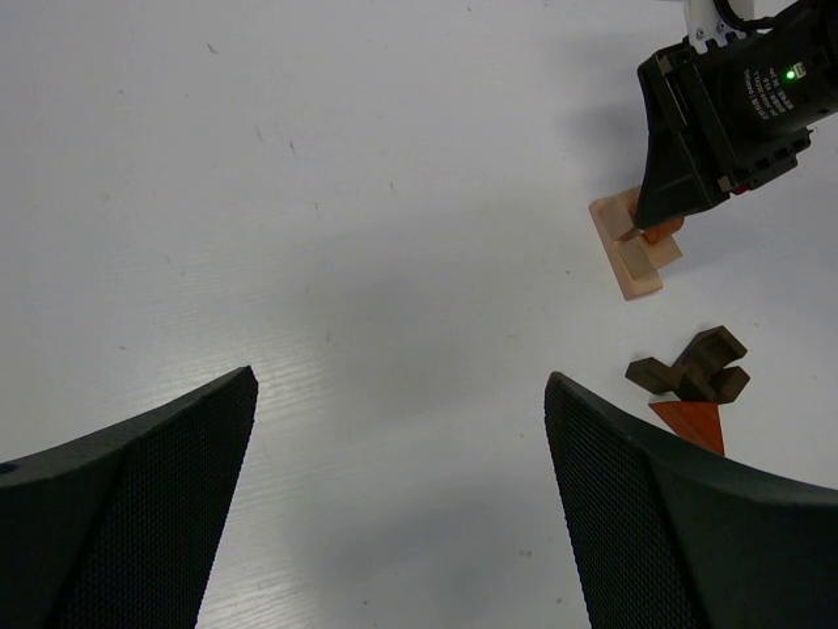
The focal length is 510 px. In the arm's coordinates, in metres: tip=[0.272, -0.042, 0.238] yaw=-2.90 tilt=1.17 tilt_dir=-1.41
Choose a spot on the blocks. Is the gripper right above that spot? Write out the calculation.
Blocks: at (631, 253)
Spot straight below the gripper: (354, 430)
Offset right in the image ≈ 0.215 m
Offset up in the image ≈ 0.142 m
Image right, in the arm's axes = (cos(yaw), sin(yaw)) = (cos(-2.90), sin(-2.90)) = (-0.971, -0.239)
Image up, in the arm's axes = (-sin(yaw), cos(yaw)) = (0.239, -0.971)
Move = offset right · image right + offset up · image up = 0.215 · (-0.971, -0.239) + 0.142 · (0.239, -0.971) = (-0.175, -0.189) m
New position = tip + move = (0.272, -0.042) + (-0.175, -0.189) = (0.097, -0.231) m
Length of the move = √((-0.175)² + (-0.189)²) = 0.258 m
Lined up (within 0.02 m)? 0.258 ≥ 0.02, so no
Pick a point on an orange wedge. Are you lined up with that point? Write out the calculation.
Orange wedge: at (693, 422)
Spot straight below the gripper: (354, 430)
Offset right in the image ≈ 0.258 m
Offset up in the image ≈ 0.009 m
Image right, in the arm's axes = (cos(yaw), sin(yaw)) = (cos(-2.90), sin(-2.90)) = (-0.971, -0.239)
Image up, in the arm's axes = (-sin(yaw), cos(yaw)) = (0.239, -0.971)
Move = offset right · image right + offset up · image up = 0.258 · (-0.971, -0.239) + 0.009 · (0.239, -0.971) = (-0.248, -0.070) m
New position = tip + move = (0.272, -0.042) + (-0.248, -0.070) = (0.024, -0.112) m
Length of the move = √((-0.248)² + (-0.070)²) = 0.258 m
Lined up (within 0.02 m)? 0.258 ≥ 0.02, so no
